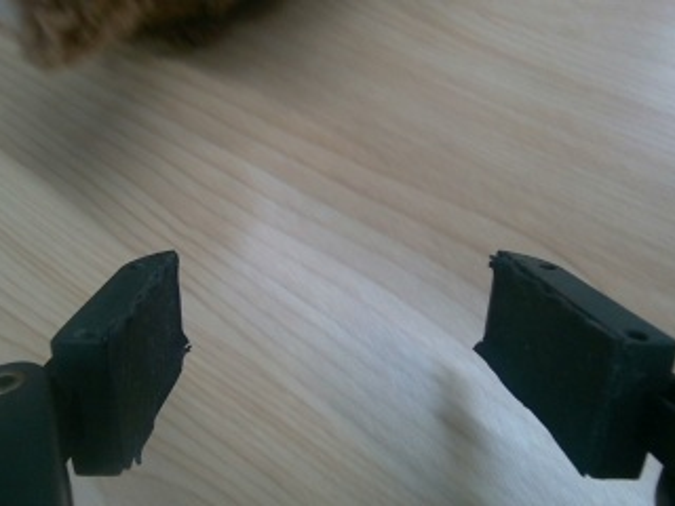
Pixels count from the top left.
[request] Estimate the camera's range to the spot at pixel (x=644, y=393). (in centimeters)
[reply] 7.1 cm.
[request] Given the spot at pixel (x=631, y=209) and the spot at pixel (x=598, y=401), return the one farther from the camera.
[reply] The spot at pixel (x=631, y=209).
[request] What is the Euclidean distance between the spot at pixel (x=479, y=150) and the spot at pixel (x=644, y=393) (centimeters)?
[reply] 11.9 cm.
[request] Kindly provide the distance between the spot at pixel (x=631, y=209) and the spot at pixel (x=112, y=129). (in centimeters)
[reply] 20.2 cm.
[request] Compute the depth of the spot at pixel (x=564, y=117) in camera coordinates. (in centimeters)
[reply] 18.0 cm.
